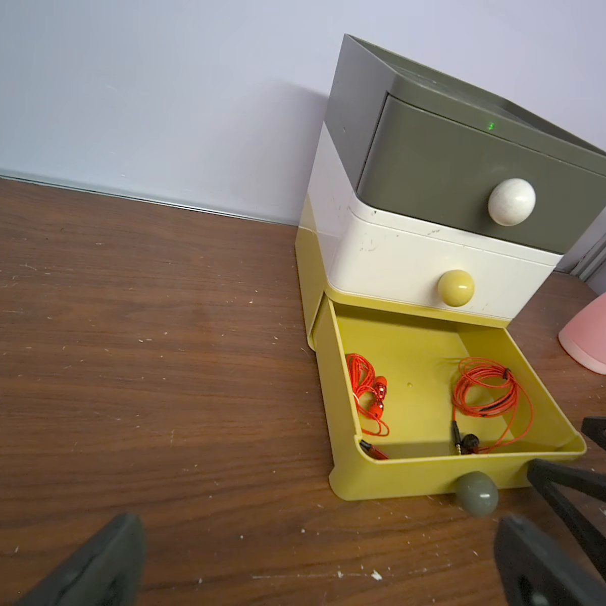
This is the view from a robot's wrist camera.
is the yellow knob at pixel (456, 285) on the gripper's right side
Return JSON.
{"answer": true}

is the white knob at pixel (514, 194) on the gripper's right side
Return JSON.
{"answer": true}

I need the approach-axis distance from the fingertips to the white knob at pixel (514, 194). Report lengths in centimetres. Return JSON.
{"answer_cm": 18.1}

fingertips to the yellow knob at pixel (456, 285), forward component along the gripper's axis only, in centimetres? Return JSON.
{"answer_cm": 20.0}

